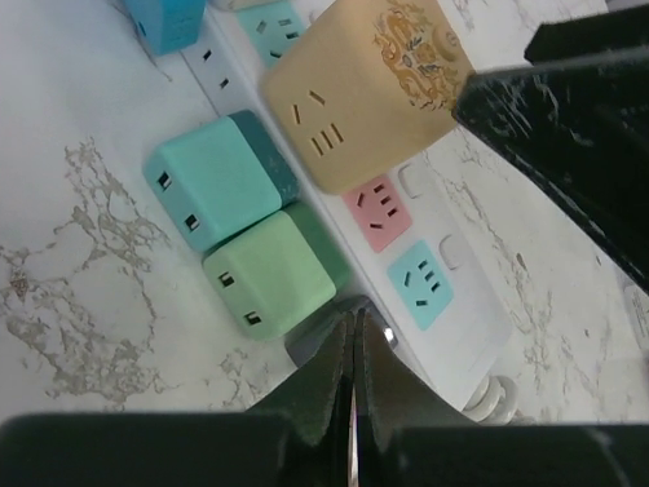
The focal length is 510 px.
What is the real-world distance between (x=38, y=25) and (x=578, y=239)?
1.302ft

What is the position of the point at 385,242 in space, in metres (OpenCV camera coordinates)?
(0.028, 0.000, 0.228)

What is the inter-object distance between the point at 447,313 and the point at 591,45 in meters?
0.128

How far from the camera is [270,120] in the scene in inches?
8.22

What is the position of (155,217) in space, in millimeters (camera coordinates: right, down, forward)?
(-64, -10, 199)

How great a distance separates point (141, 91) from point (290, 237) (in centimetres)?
8.4

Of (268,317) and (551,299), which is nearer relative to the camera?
(268,317)

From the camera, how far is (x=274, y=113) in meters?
0.206

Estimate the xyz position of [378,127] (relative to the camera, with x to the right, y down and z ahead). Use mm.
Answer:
(19, -40, 176)

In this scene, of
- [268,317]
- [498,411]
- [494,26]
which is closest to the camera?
[268,317]

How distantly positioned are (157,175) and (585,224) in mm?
146

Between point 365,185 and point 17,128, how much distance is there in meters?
0.133

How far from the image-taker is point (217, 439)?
3.3 cm

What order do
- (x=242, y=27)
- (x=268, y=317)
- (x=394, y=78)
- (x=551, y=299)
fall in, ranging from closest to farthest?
(x=394, y=78) → (x=268, y=317) → (x=242, y=27) → (x=551, y=299)

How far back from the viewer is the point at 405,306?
224 millimetres

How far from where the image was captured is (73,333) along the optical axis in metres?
0.171

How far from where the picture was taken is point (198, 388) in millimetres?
191

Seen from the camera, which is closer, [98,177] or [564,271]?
[98,177]

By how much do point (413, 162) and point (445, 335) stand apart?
88 mm

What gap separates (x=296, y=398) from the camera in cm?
8.5

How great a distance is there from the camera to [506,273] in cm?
33.5

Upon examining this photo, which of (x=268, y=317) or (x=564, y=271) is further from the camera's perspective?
(x=564, y=271)

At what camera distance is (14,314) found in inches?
6.41
